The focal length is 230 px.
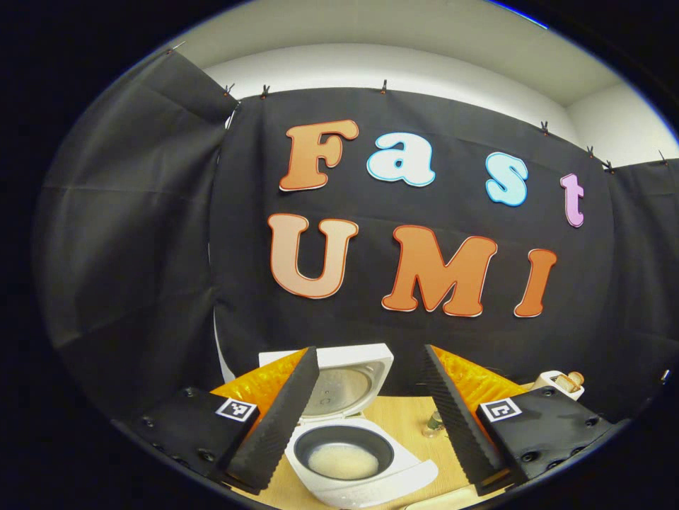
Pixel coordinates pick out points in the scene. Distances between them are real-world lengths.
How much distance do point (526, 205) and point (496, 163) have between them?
20.0cm

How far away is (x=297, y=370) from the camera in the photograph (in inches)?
4.47

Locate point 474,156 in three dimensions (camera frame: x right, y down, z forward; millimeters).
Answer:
(438, -382, 589)

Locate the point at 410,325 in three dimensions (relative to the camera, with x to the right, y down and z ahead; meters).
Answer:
(0.219, 0.254, 0.656)

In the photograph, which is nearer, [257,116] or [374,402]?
[374,402]

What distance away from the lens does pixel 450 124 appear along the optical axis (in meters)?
0.595

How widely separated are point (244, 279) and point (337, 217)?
1.362ft

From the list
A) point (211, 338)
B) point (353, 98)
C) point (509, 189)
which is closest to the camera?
point (509, 189)

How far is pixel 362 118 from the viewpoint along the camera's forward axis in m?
0.644

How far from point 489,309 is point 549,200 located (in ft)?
1.734

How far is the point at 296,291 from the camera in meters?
0.713

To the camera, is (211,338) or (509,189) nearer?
(509,189)

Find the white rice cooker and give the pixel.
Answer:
[369, 476]

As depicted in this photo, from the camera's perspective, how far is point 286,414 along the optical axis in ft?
0.263

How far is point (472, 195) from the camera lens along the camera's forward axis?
0.598 m

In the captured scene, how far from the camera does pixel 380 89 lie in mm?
625

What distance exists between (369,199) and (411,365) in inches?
25.15

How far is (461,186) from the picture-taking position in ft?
1.979
